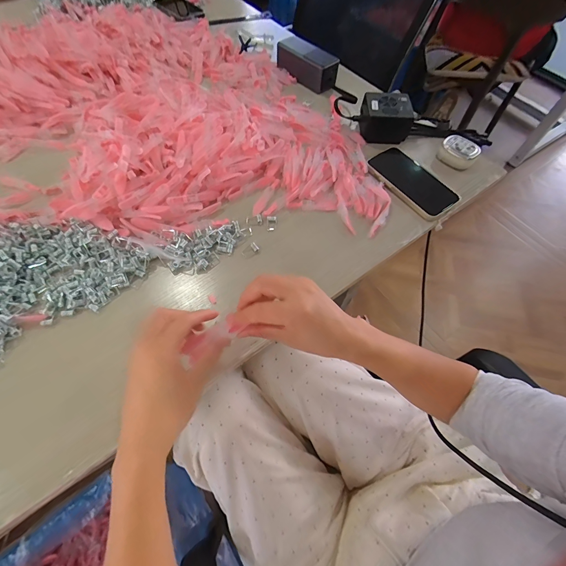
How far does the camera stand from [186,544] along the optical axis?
55.6 cm

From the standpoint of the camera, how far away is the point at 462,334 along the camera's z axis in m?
1.187

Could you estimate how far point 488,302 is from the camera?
1253mm

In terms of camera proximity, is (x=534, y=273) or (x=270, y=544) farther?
(x=534, y=273)

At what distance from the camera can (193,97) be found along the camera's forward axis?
514 mm

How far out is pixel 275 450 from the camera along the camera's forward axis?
38.2cm

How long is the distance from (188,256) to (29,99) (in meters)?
0.412

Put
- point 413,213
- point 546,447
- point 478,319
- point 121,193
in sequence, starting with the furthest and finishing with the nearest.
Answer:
point 478,319, point 413,213, point 121,193, point 546,447

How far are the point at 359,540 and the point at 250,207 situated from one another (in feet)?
1.457

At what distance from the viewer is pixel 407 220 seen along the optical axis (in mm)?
444

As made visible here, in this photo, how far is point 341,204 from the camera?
0.439 meters

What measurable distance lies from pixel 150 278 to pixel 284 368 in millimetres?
211

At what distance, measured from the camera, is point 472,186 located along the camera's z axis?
19.30 inches

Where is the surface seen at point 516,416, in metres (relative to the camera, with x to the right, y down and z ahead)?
(0.214, 0.123, 0.275)

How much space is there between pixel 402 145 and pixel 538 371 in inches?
48.87

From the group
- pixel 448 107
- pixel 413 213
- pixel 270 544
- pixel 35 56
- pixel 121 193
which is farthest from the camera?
pixel 448 107

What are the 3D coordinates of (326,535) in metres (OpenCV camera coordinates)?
(0.056, 0.323, 0.383)

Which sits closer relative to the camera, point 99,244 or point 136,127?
point 99,244

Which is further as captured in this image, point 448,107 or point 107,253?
point 448,107

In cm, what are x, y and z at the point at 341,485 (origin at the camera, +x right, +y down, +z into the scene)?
(8.8, 30.1, 44.5)

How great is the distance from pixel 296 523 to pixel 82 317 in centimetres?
36.2

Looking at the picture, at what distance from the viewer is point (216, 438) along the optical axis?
35.1 cm

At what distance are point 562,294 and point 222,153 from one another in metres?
1.571
